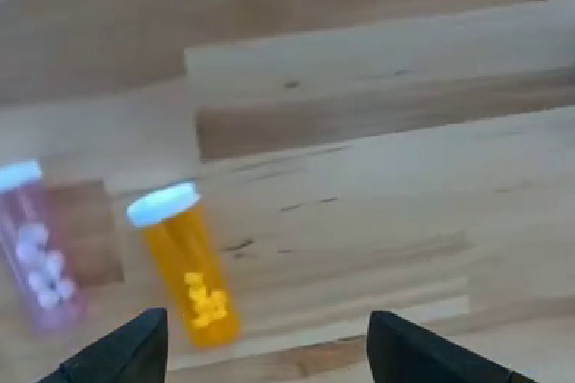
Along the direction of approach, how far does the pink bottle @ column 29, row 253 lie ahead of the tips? 8.2 centimeters.
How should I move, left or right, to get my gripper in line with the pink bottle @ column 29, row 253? Left.
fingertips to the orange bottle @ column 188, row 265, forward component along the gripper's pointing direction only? 8.6 centimeters.
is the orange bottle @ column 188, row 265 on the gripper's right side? No.
